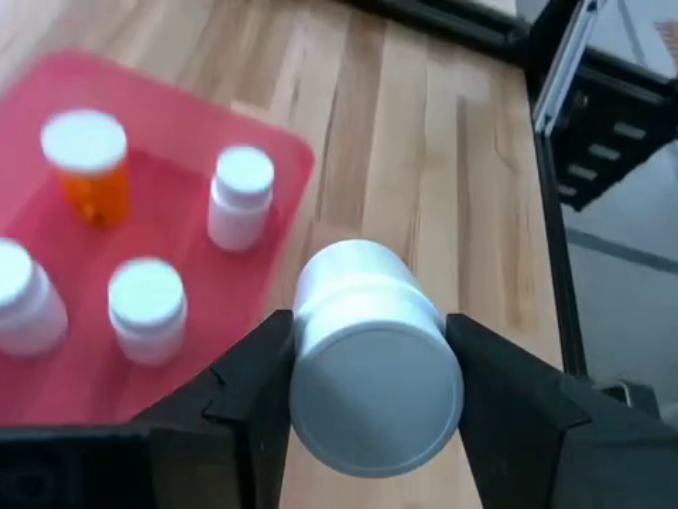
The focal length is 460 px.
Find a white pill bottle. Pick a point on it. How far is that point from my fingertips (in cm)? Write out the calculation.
Where the fingertips would meet: at (378, 339), depth ≈ 11.0 cm
White pill bottle: at (367, 355), depth ≈ 9.3 cm
Ahead = object depth - fingertip depth = 9.3 - 11.0 = -1.7 cm
Right of the fingertips ≈ -0.4 cm
Down from the fingertips ≈ 0.0 cm
Distance = √(ahead² + right² + down²) = √((-1.7)² + (-0.4)² + 0.0²) = 1.7 cm
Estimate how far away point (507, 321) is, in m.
0.367
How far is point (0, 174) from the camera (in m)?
0.291
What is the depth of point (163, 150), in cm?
35.1
